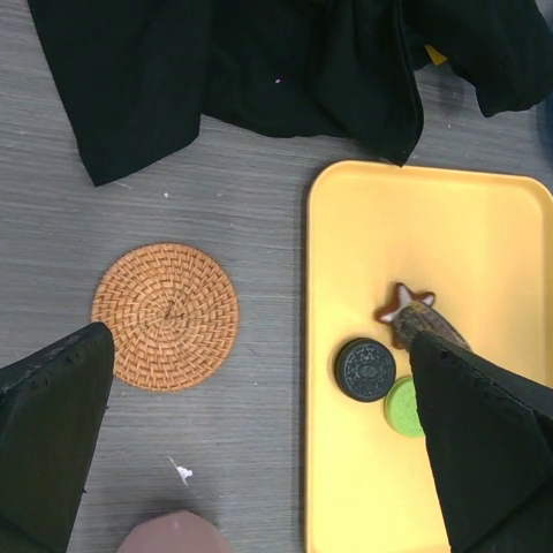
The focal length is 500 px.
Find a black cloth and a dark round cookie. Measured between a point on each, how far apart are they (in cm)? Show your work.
Black cloth: pixel (296, 68), depth ≈ 34.0 cm
Dark round cookie: pixel (363, 362), depth ≈ 35.7 cm
Difference in the image plane ≈ 21.0 cm
Depth difference = 35.7 − 34.0 = 1.7 cm
Distance = √(difference in the image plane² + depth difference²) = √(21.0² + 1.7²) = 21.1 cm
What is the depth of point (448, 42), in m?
0.34
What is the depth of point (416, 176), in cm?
38.5
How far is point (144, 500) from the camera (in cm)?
32.7
